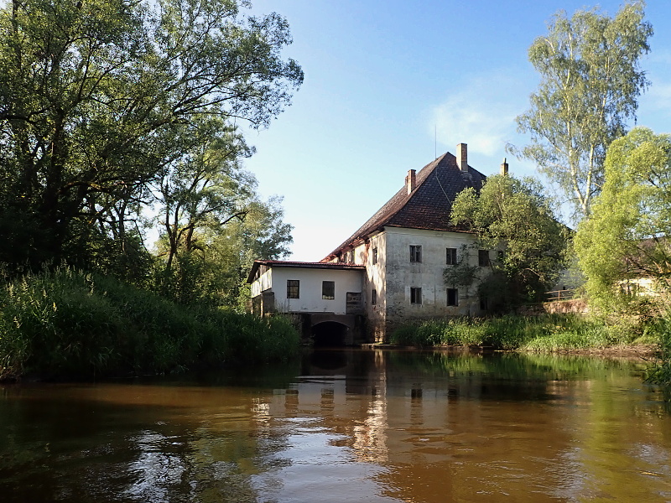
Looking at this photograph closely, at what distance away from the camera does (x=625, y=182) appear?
64.5ft

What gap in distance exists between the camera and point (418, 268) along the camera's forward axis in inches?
1308

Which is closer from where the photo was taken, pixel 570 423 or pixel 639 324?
pixel 570 423

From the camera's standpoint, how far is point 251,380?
11.3 meters

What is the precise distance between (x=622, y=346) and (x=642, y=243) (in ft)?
12.5

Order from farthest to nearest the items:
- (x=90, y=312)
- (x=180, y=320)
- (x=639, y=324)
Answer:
(x=639, y=324) → (x=180, y=320) → (x=90, y=312)

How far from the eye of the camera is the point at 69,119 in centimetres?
1672

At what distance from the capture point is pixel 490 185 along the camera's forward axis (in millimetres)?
31641

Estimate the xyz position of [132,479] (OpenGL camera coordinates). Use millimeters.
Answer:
(-1496, -1688, -3949)

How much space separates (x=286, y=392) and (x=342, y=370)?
563 cm

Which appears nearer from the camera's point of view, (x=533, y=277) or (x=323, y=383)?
(x=323, y=383)

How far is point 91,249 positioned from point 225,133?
43.5 ft

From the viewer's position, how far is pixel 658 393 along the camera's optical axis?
356 inches

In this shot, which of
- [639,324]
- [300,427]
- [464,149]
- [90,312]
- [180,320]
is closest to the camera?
[300,427]

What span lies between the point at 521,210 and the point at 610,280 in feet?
36.5

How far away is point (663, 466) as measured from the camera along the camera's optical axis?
4395 mm

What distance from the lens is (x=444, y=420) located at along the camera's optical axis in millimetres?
6555

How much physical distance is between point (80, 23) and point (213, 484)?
52.6ft

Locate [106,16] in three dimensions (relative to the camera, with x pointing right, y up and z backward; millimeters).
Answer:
(-6802, 7002, -15914)

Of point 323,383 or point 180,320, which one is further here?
point 180,320

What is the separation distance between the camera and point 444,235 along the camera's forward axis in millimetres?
33938

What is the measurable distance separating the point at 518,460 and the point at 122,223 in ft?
64.0

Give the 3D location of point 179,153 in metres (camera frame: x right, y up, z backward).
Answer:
(-5.59, 3.49, -19.09)
